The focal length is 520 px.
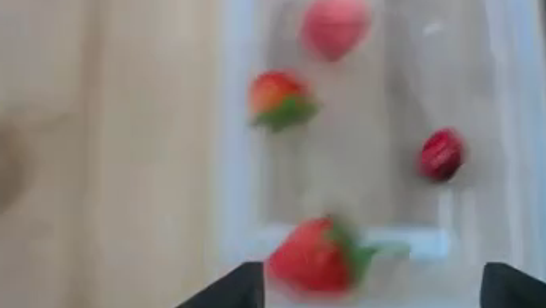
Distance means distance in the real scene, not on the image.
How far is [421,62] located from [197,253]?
5.42 inches

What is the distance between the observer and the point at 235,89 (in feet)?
0.75

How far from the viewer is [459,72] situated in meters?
0.25

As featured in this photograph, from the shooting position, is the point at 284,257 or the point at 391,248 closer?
the point at 284,257

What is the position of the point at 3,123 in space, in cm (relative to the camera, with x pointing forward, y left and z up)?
(21.0, 10.1, 1.1)

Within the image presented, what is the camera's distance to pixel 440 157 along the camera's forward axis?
0.715 feet

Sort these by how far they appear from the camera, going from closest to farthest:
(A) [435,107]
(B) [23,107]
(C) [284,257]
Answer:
(C) [284,257] < (B) [23,107] < (A) [435,107]

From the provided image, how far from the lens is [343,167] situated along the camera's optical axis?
0.22m

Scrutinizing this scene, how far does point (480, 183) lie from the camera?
233 millimetres

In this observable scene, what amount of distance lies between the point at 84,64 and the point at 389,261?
149 millimetres

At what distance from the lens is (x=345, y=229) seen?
0.646 feet

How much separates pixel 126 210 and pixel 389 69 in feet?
0.44

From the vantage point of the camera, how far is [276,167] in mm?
221

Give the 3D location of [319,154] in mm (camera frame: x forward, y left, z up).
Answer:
(225, -21, -1)

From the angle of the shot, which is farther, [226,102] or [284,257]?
[226,102]

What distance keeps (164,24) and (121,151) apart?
0.194 feet

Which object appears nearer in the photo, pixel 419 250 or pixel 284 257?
pixel 284 257

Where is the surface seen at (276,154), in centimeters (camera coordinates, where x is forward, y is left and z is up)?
(22.3, -0.2, -0.1)

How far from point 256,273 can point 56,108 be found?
0.483 feet

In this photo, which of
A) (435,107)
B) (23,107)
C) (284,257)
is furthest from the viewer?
(435,107)

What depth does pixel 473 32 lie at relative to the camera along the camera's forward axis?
25.7 centimetres

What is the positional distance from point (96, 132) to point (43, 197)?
0.03 meters

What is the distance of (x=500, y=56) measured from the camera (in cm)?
25.6
